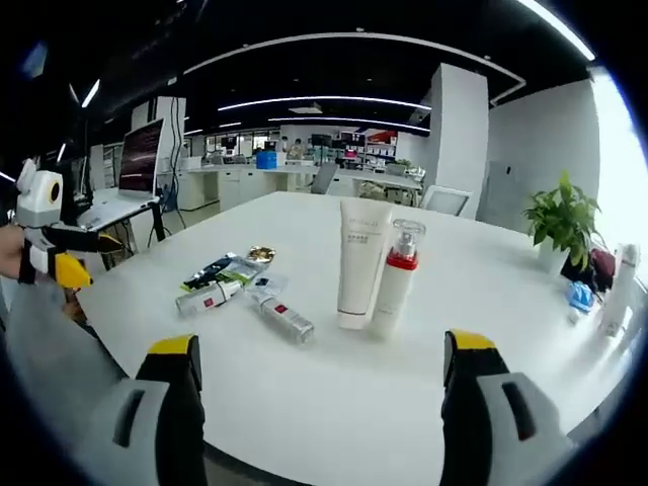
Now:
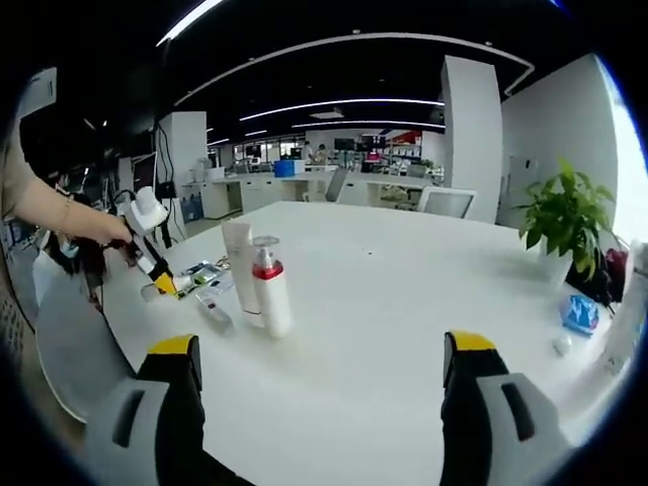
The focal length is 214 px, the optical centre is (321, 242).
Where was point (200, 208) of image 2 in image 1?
[174, 198]
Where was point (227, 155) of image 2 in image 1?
[199, 146]
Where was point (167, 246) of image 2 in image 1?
[160, 238]
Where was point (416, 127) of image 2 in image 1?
[395, 127]
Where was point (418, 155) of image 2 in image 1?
[392, 155]
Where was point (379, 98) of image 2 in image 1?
[362, 97]
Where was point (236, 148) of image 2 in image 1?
[208, 139]
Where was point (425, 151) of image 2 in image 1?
[399, 151]
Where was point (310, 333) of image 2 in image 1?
[414, 325]
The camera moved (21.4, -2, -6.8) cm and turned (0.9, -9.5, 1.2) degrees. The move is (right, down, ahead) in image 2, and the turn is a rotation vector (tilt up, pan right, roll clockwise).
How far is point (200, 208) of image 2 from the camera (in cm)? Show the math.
Same point in image 1: (174, 198)
Lens distortion: too large to triangulate
Depth by eye ≈ 370.8 cm
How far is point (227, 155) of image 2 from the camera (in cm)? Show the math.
Same point in image 1: (199, 146)
Lens distortion: too large to triangulate
Depth by eye ≈ 523.4 cm
